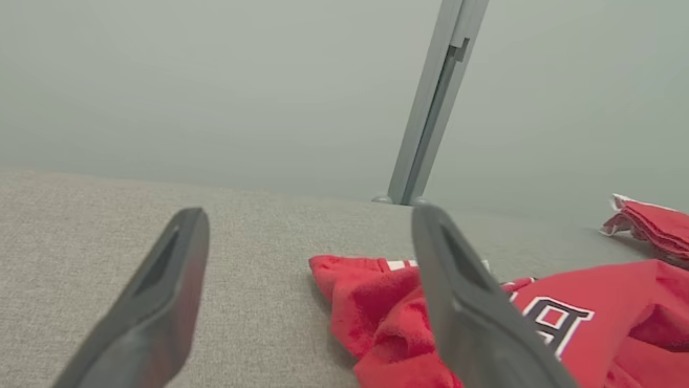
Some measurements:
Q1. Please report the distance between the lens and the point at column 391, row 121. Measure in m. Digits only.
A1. 0.778

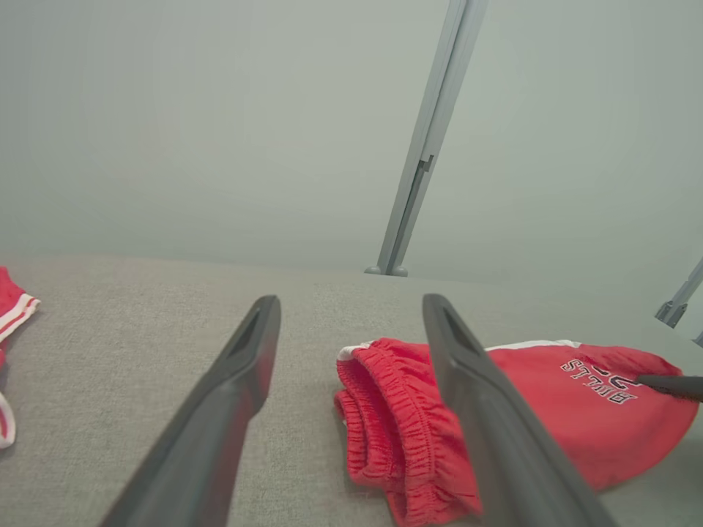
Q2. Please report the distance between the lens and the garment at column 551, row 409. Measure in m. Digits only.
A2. 0.270

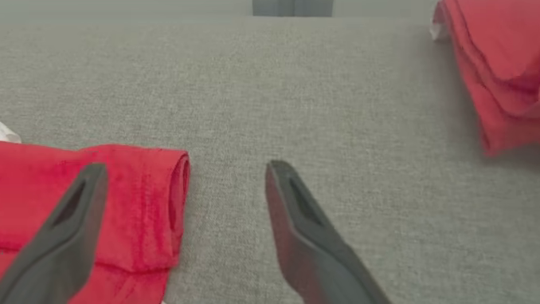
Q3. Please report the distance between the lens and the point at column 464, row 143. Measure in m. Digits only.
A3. 0.209

